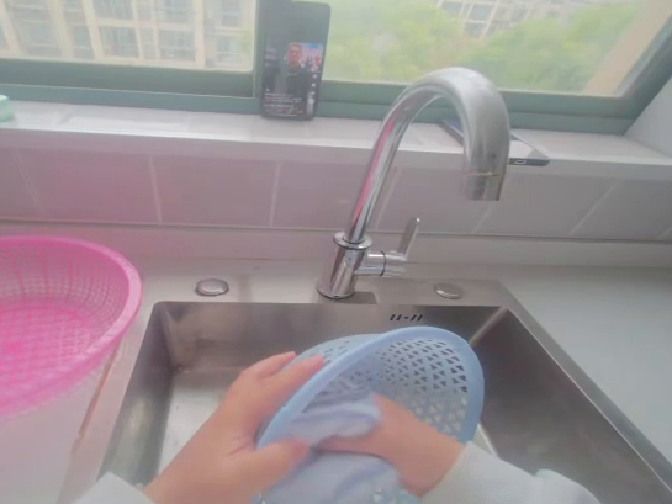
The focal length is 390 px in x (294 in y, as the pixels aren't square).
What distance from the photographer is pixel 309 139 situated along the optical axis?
1.597ft

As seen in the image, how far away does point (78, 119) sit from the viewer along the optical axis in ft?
1.435

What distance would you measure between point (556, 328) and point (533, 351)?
0.607 ft

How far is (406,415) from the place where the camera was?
298 millimetres

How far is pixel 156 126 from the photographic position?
44.7 cm

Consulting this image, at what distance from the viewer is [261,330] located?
2.596 feet

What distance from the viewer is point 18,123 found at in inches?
16.03

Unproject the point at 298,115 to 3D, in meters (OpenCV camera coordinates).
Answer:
(-0.052, -0.241, 0.520)

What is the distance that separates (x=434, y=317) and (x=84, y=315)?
2.620ft

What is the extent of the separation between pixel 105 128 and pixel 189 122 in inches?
3.99

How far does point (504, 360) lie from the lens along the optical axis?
1.804 feet

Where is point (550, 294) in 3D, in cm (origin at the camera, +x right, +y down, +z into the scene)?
(32.5, 8.8, 67.1)

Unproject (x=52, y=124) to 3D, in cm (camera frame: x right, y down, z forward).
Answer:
(-33.0, -19.9, 41.1)

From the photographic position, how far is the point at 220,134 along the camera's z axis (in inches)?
17.83

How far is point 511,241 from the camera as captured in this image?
0.651 m
